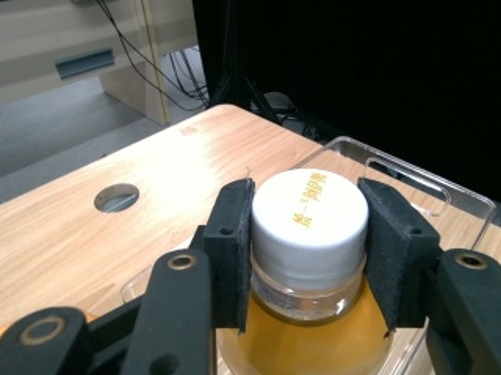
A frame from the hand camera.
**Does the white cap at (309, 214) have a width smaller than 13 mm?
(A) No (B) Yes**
A

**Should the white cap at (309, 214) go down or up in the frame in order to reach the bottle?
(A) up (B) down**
B

